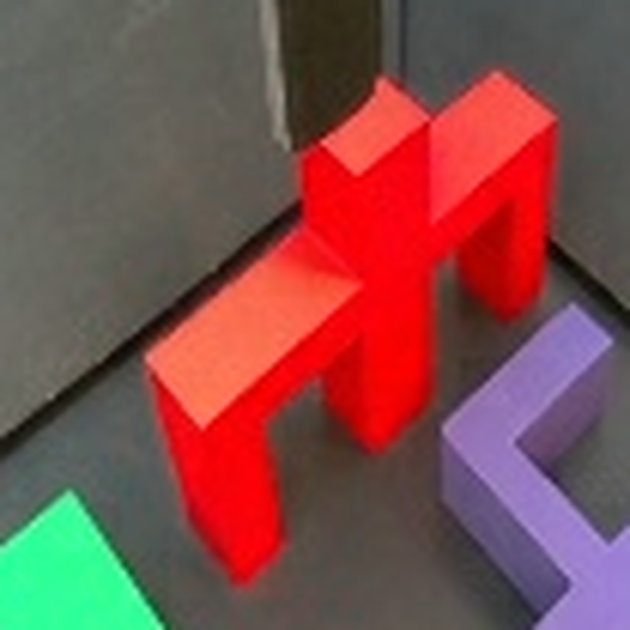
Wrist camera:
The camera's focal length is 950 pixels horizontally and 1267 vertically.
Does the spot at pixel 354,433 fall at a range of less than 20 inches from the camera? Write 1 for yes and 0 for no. 1
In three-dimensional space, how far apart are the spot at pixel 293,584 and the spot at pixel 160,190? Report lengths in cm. That's roughly 13.5 centimeters.
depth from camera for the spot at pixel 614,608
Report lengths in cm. About 27.4 centimeters.
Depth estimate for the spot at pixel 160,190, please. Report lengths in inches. Looks like 15.4 inches.
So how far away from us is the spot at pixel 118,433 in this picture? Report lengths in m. 0.369 meters or so.
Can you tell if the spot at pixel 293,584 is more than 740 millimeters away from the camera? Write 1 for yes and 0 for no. 0
